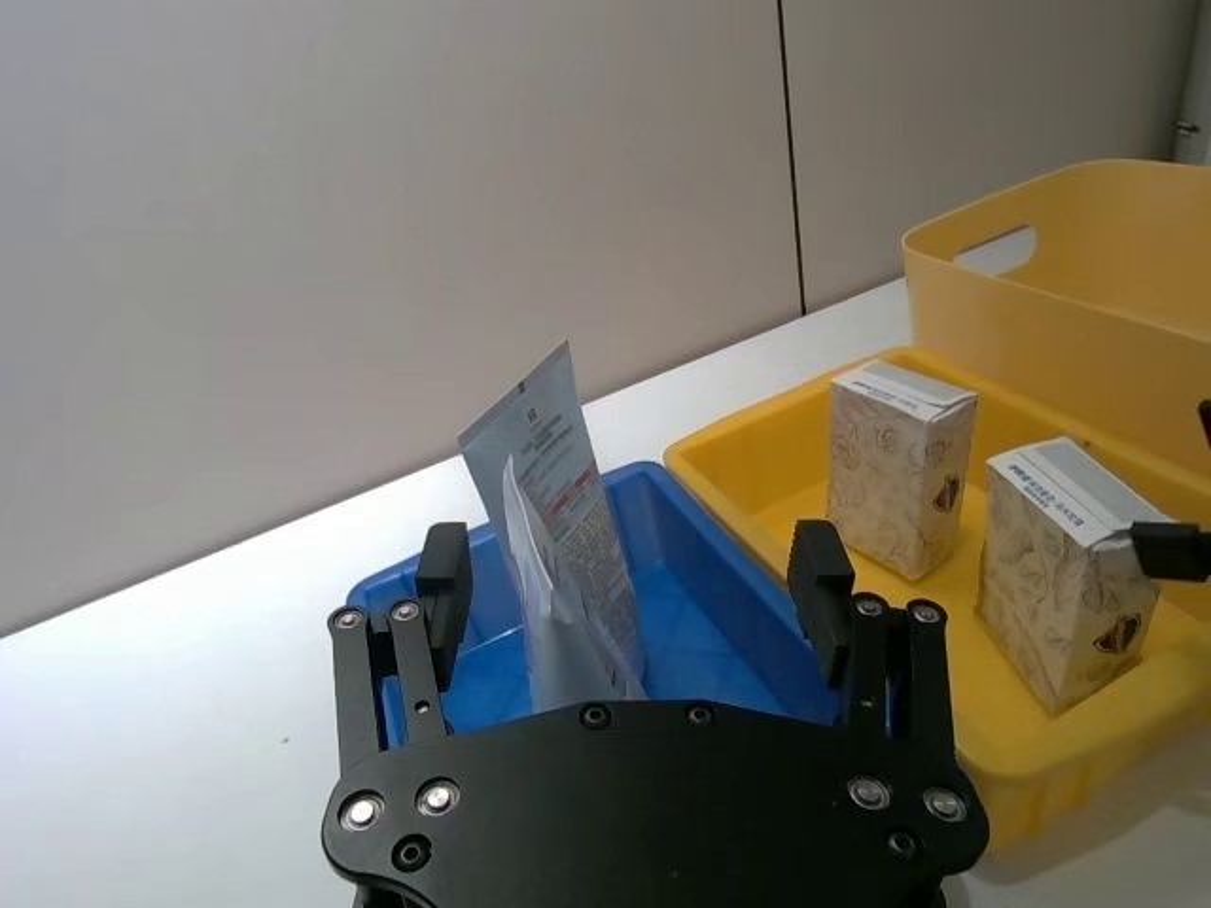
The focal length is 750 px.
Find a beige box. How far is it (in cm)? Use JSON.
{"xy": [901, 424], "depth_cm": 34.6}
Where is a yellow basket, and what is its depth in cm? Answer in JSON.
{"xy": [1094, 326], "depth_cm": 35.2}
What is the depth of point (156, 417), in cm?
48.1
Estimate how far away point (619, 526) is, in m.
0.409
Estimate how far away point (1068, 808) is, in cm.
27.8
